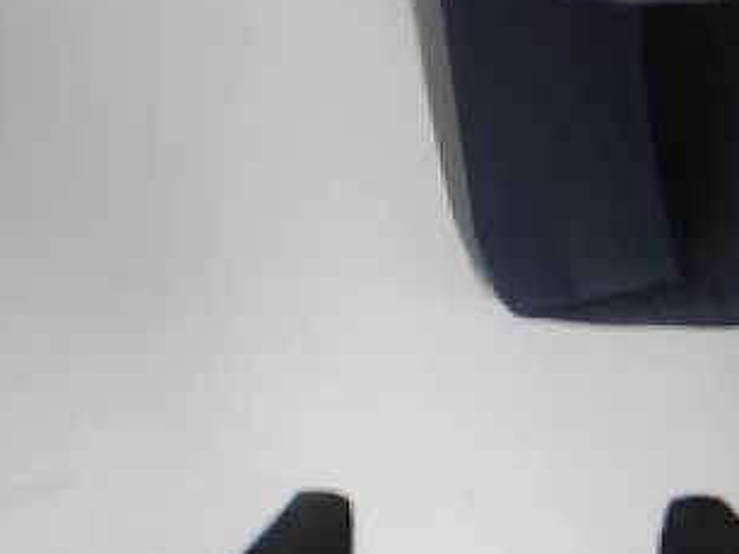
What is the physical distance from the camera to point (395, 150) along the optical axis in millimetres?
413

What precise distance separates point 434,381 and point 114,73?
0.485ft

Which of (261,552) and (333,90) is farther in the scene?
(333,90)

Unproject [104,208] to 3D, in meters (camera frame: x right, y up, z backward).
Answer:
(-0.086, 0.022, -0.400)

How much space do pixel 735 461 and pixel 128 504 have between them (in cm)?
20.9

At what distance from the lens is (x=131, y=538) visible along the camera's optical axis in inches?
15.30

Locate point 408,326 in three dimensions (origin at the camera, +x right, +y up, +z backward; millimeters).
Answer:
(13, -17, -407)

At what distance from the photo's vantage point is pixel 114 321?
1.300 feet

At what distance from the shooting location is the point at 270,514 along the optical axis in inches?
15.55

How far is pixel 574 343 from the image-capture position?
413mm

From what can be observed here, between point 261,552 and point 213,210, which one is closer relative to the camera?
point 261,552

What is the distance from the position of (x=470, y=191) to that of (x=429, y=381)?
0.07 metres

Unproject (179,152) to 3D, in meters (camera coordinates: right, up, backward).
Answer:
(-0.063, 0.041, -0.405)

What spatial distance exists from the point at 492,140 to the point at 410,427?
101 mm

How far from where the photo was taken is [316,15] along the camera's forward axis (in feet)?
1.36

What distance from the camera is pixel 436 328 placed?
0.41m

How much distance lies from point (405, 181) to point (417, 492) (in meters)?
0.11

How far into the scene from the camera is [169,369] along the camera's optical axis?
0.40 meters

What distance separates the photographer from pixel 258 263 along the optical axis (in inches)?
15.89

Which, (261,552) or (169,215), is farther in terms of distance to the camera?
(169,215)
